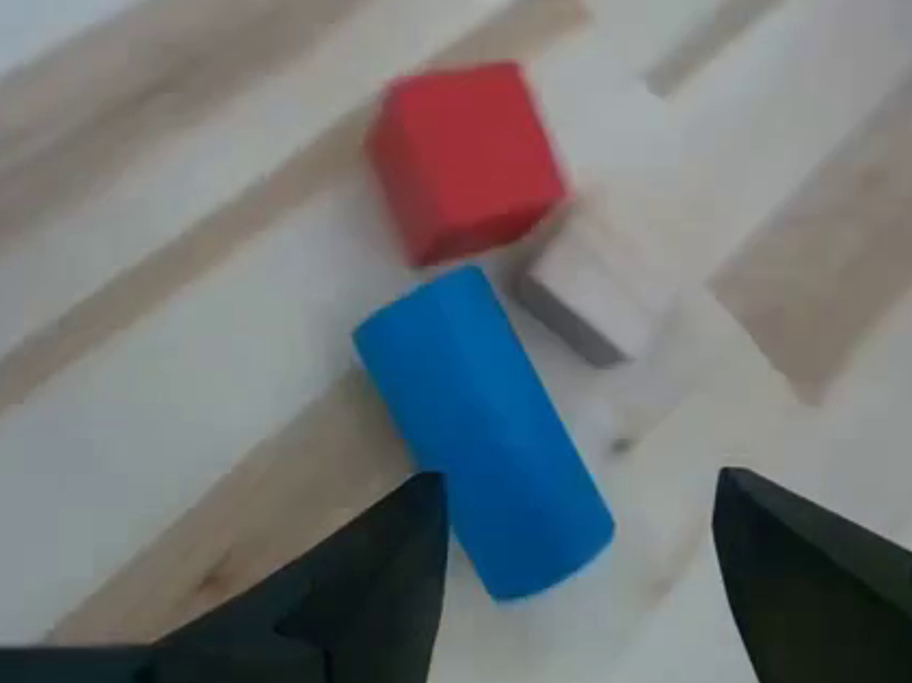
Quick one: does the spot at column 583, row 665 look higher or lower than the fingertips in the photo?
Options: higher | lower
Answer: lower
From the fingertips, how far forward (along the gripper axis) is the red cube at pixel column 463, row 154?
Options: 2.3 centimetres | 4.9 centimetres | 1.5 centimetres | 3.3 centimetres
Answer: 4.9 centimetres
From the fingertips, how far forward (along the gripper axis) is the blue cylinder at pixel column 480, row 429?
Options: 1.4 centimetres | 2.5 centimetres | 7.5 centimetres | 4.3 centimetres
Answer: 2.5 centimetres
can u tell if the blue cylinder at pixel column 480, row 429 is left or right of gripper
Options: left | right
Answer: left
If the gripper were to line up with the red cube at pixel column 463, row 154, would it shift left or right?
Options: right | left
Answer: left
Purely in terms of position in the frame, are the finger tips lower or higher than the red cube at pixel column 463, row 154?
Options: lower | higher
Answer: lower
